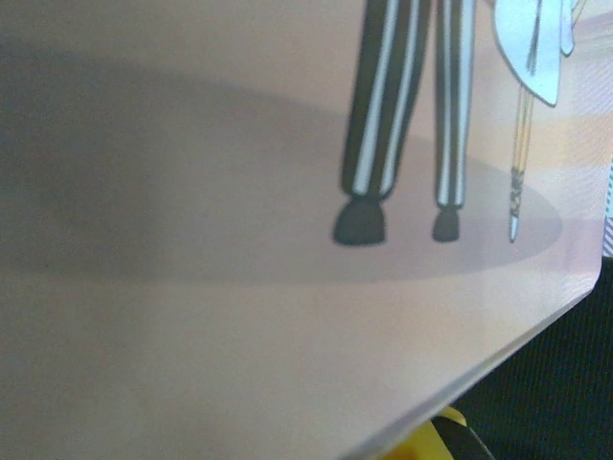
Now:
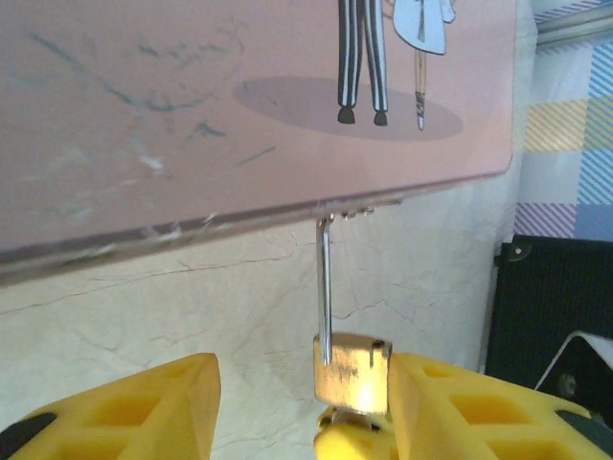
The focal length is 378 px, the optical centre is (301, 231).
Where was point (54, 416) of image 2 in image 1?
on the gripper
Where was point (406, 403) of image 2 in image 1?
out of view
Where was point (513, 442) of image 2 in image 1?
out of view
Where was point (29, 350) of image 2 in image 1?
out of view
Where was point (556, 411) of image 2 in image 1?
on the gripper
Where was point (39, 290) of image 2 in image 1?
out of view
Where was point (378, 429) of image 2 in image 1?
out of view
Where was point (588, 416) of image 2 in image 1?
on the gripper
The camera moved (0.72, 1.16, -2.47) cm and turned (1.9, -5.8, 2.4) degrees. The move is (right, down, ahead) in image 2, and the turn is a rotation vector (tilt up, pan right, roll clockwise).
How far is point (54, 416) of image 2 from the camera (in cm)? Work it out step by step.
Match in image 1: it moves with the camera, so can't triangulate
Depth by eye ≈ 6.2 cm
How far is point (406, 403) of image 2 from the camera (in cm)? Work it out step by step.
Match in image 1: out of view, so can't triangulate
Depth by eye ≈ 8.1 cm
